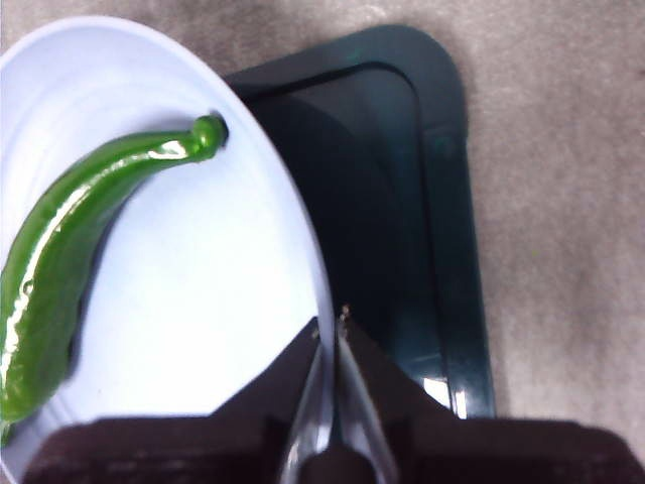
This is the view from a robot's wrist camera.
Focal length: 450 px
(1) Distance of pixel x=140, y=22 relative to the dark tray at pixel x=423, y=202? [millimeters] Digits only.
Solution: 146
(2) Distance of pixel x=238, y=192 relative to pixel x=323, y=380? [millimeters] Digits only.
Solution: 69
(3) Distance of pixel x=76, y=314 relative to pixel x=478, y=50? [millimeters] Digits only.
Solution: 185
